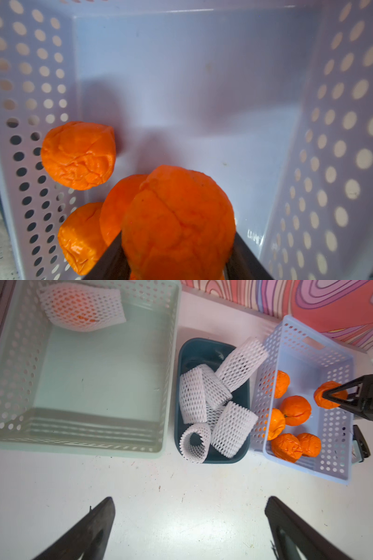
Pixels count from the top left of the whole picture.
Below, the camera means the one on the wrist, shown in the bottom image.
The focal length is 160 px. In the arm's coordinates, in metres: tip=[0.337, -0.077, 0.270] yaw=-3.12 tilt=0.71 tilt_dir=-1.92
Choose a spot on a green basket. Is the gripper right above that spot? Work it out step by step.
Green basket: at (171, 352)
Where the gripper would land: (155, 465)
Offset right in the image ≈ 0.016 m
Offset up in the image ≈ 0.200 m
Image right, in the arm's axes = (cos(yaw), sin(yaw)) = (cos(-3.12), sin(-3.12)) = (-1.000, -0.022)
Image up, in the arm's axes = (-sin(yaw), cos(yaw)) = (0.022, -1.000)
Move = offset right × image right + offset up × image up = 0.016 × (-1.000, -0.022) + 0.200 × (0.022, -1.000) = (-0.012, -0.200) m
Goal = tip + move = (0.337, -0.077) + (-0.012, -0.200) = (0.325, -0.277) m
Distance to move = √((-0.012)² + (-0.200)²) = 0.200 m
Lined up (within 0.02 m)? 0.200 ≥ 0.02, so no
